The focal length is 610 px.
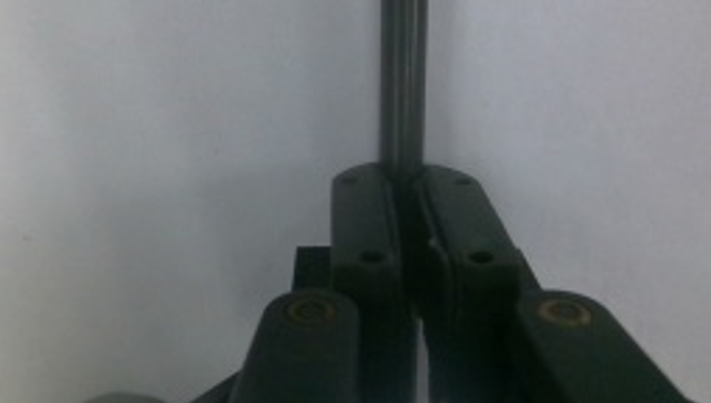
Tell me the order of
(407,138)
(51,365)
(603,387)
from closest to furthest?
(603,387) < (407,138) < (51,365)

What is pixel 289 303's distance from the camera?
70mm

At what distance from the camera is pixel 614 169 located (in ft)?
0.354

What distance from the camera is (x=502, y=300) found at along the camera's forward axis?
7.2 cm

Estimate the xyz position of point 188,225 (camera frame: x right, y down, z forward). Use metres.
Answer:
(-0.031, 0.004, 0.114)

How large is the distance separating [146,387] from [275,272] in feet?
0.117

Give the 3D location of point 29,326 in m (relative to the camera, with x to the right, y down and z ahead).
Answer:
(-0.064, 0.025, 0.119)

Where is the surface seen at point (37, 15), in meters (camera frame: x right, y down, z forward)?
(-0.058, -0.034, 0.108)

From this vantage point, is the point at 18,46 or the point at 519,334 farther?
the point at 18,46

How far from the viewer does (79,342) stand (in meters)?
0.120

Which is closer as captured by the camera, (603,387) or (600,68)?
(603,387)

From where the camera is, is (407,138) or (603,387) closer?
(603,387)

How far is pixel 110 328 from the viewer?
11.9 cm

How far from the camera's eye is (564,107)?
106mm

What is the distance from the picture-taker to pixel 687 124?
106mm

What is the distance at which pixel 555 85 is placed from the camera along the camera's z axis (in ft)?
0.346

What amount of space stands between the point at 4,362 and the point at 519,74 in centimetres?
11.4

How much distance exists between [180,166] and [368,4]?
45 millimetres

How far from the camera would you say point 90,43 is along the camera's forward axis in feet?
0.355

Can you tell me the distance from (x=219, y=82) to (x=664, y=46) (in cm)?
7.8

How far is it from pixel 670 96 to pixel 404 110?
4.7cm

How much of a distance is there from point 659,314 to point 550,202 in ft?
0.096

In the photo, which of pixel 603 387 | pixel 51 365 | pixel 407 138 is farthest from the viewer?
pixel 51 365
